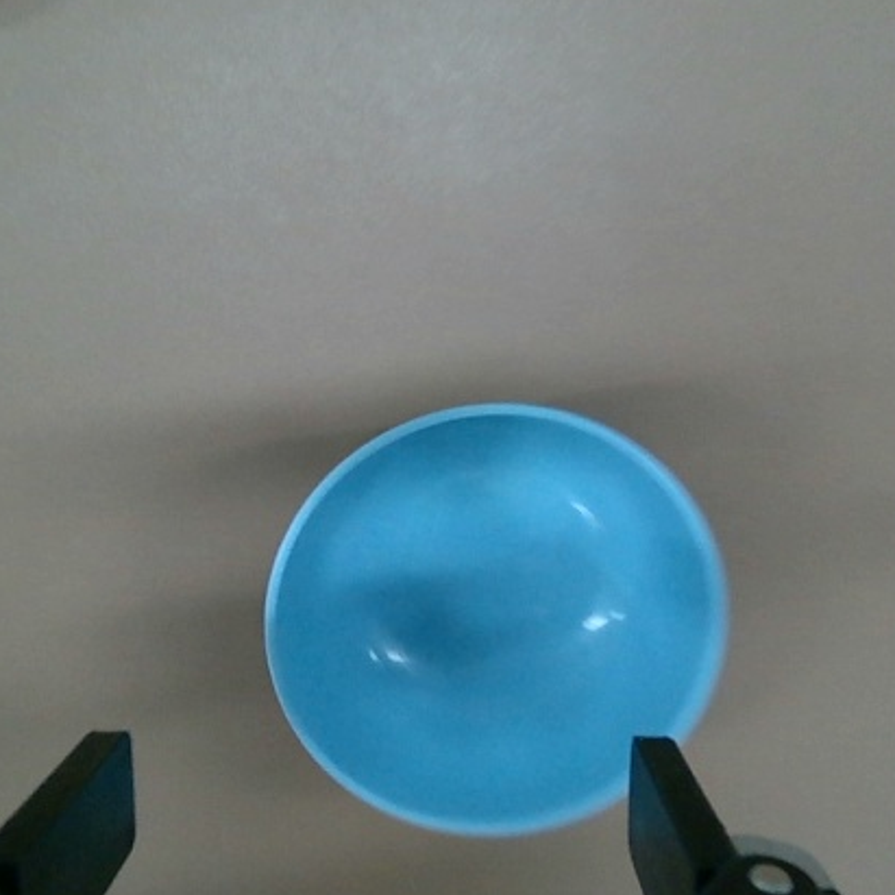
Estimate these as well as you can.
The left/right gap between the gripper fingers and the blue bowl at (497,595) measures 0.03 m to the right.
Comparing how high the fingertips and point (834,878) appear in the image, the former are higher.
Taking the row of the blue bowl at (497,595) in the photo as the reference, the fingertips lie below it.
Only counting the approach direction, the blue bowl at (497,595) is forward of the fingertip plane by 0.12 m.
